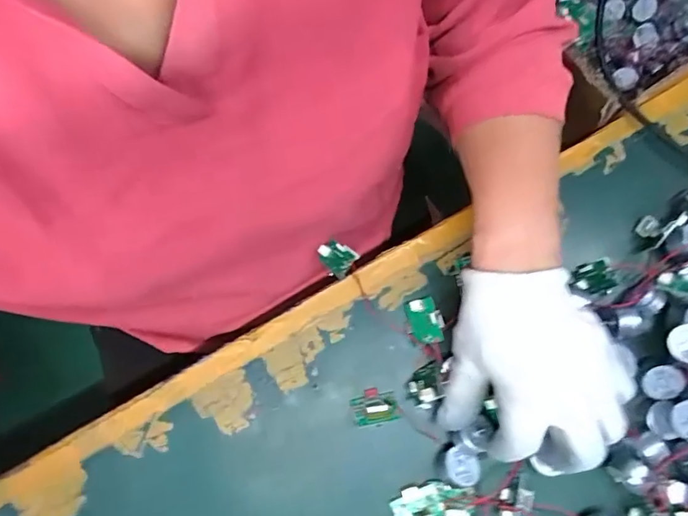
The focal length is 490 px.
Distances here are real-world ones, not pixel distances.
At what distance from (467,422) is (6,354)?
1155 mm

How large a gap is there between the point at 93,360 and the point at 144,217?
1.06m

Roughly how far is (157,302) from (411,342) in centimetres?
17.0

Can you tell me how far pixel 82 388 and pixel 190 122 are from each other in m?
1.12

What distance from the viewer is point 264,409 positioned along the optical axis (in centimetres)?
32.5

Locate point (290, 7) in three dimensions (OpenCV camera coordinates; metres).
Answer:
(-0.022, -0.105, 0.204)

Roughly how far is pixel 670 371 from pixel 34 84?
0.38m

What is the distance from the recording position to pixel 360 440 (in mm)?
390

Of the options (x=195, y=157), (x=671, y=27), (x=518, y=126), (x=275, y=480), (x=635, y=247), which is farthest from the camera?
(x=671, y=27)

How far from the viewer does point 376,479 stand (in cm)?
37.5

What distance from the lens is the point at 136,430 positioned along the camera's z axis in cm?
32.2

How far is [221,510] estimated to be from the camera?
1.237 feet

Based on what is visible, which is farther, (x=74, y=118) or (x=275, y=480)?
(x=275, y=480)

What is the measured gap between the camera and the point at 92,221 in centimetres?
23.6

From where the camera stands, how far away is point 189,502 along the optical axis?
1.229 ft

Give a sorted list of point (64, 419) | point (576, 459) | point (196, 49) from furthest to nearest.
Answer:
1. point (64, 419)
2. point (576, 459)
3. point (196, 49)

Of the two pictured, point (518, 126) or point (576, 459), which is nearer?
point (576, 459)

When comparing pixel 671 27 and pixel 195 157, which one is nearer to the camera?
pixel 195 157

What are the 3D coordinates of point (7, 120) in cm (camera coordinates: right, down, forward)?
(-13.3, -5.4, 19.0)

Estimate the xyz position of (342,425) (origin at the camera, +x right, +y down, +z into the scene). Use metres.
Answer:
(-0.001, 0.136, 0.396)

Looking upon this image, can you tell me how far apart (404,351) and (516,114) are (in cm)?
17.2

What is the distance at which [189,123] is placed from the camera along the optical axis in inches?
8.45

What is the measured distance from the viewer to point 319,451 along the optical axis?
15.54 inches
